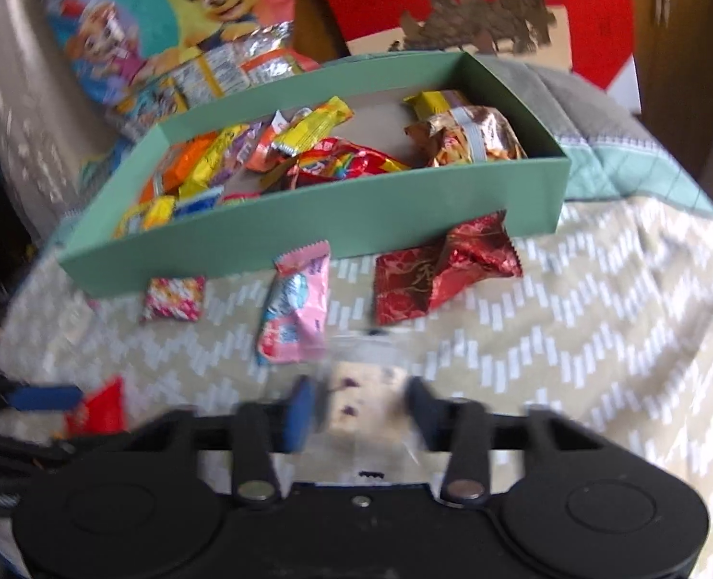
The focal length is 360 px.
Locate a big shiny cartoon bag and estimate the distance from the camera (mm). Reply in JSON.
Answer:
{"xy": [153, 40], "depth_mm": 358}

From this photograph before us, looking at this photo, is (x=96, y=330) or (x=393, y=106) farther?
(x=393, y=106)

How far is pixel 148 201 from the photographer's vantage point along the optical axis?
324 millimetres

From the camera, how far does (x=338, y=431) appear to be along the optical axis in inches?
4.61

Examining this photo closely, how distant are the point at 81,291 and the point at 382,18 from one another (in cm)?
51.2

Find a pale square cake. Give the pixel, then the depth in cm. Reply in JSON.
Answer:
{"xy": [360, 400], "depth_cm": 12.2}

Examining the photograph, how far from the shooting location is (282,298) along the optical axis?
7.90 inches

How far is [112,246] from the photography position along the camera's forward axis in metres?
0.211

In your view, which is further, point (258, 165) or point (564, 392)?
point (258, 165)

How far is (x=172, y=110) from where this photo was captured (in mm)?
423

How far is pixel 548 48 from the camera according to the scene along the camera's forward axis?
40.4cm

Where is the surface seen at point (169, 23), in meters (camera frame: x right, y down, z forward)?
(-0.269, -0.385, 0.351)

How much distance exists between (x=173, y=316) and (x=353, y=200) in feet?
0.471

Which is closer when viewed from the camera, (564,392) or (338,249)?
(564,392)

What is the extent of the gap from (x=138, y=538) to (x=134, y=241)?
221 millimetres

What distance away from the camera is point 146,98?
40.4cm

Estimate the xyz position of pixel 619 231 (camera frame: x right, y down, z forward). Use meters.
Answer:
(0.177, -0.041, 0.191)

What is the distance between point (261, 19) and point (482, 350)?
1.628 feet

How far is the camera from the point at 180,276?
0.239 m
